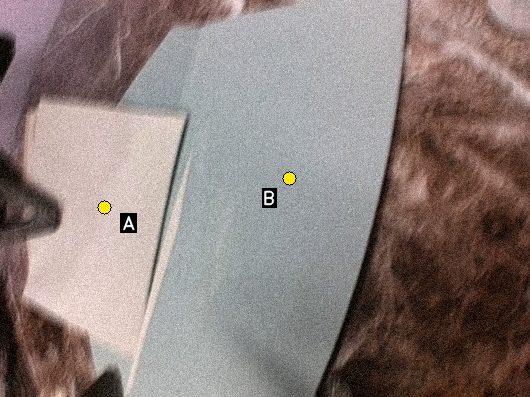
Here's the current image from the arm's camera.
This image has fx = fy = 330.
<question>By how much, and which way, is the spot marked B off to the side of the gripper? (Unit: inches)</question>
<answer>0.9 inches to the right</answer>
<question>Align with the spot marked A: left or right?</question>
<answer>left</answer>
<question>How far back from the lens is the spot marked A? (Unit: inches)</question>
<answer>approximately 6.8 inches</answer>
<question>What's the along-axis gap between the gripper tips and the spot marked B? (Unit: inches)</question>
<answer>approximately 1.9 inches</answer>
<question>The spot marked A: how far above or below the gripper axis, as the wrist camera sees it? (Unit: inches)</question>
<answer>0.7 inches up</answer>
